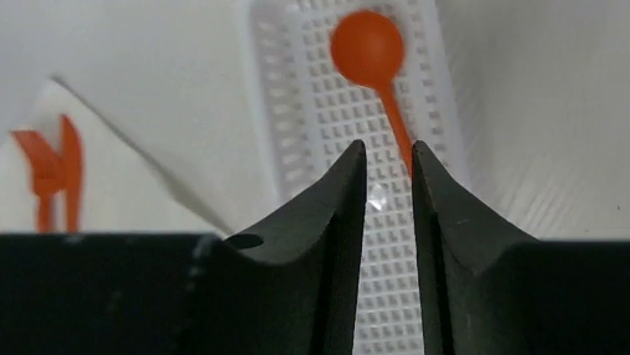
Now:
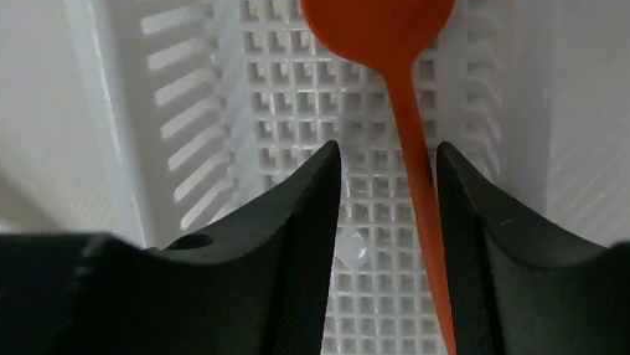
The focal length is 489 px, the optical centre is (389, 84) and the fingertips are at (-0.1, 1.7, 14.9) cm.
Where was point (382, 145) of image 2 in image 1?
[386, 130]
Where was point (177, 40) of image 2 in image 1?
[279, 86]
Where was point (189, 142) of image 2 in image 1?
[288, 138]
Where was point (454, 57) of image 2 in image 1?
[416, 79]
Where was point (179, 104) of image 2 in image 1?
[283, 118]
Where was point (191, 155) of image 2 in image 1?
[289, 145]
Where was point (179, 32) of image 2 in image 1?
[279, 83]
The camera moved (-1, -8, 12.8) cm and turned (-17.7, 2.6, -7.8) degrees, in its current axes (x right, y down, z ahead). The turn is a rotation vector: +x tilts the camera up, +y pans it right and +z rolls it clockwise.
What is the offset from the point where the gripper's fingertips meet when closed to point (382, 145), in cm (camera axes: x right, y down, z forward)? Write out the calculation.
Match in image 1: (386, 130)
Lens distortion: small
Corrected for the turn = (386, 130) rotated by (17.7, -2.6, 7.8) degrees = (368, -25)
Parallax in y = -25 - 145 = -170 px
Pixels from centre = -25 - 84 = -109 px
Depth = (focal length * move down - pixels from centre * move ahead) / parallax = (489 * (-8) - (-109) * 12.8) / (-170) = (-3912 - (-1395.2)) / (-170) = -2516.8 / (-170) = 14.8 cm
Right of the camera = (x - centre x) * depth / focal length = (382 - 389) * 14.8 / 489 = -0.2 cm
Down from the camera = (y - centre y) * depth / focal length = (145 - 84) * 14.8 / 489 = 1.8 cm
Offset = (right, down, depth) - fingertips = (-0.2, 1.8, 14.8) - (-0.1, 1.7, 14.9) = (-0.1, 0.1, -0.1) cm
Between the fingers? yes
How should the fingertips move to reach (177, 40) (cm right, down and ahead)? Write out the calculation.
Match in image 1: (279, 86)
Lens distortion: small
Corrected for the turn = (279, 86) rotated by (17.7, -2.6, 7.8) degrees = (260, -88)
Parallax in y = -88 - 40 = -128 px
Pixels from centre = -88 - 84 = -172 px
Depth = (focal length * move down - pixels from centre * move ahead) / parallax = (489 * (-8) - (-172) * 12.8) / (-128) = (-3912 - (-2201.6)) / (-128) = -1710.4 / (-128) = 13.4 cm
Right of the camera = (x - centre x) * depth / focal length = (177 - 389) * 13.4 / 489 = -5.8 cm
Down from the camera = (y - centre y) * depth / focal length = (40 - 84) * 13.4 / 489 = -1.2 cm
Offset = (right, down, depth) - fingertips = (-5.8, -1.2, 13.4) - (-0.1, 1.7, 14.9) = (-5.7, -2.9, -1.5) cm
Between the fingers? no
